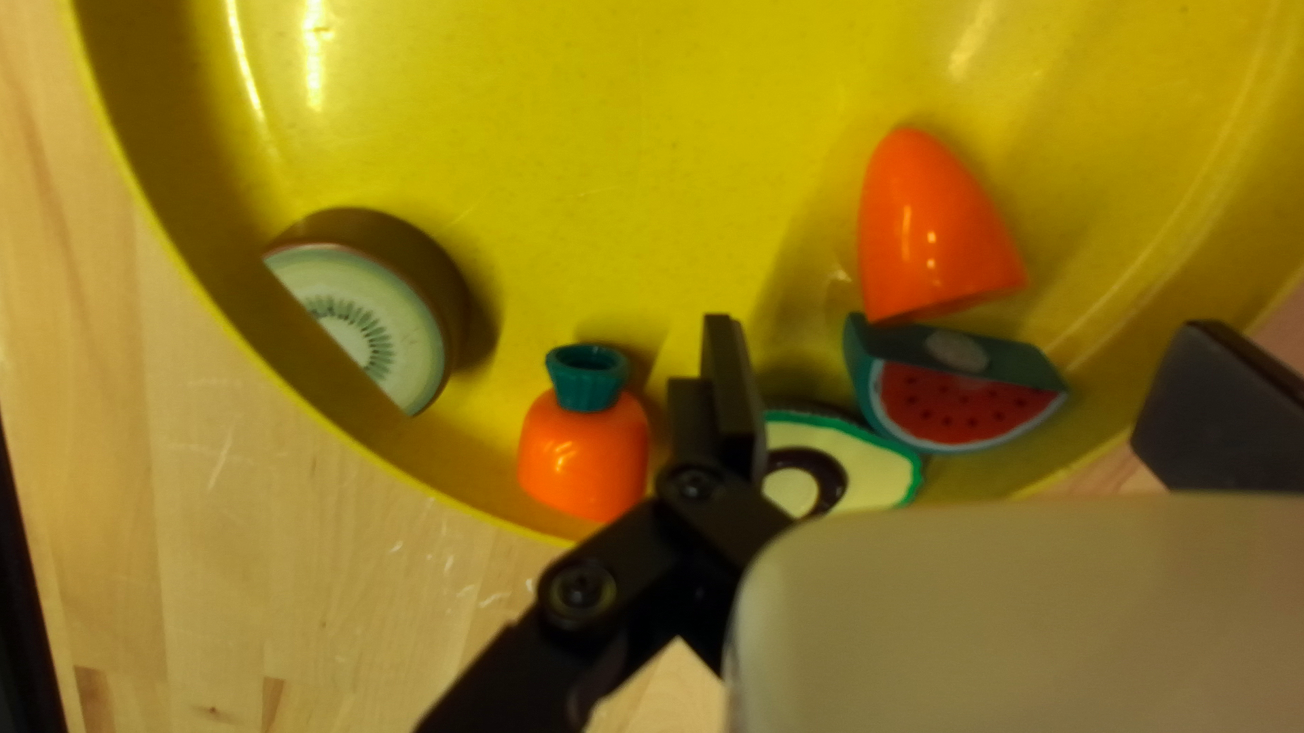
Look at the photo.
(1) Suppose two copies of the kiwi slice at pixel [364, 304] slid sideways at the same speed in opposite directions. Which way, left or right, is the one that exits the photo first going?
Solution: Left.
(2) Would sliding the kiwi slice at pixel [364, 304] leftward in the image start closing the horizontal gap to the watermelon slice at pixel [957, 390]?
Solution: No.
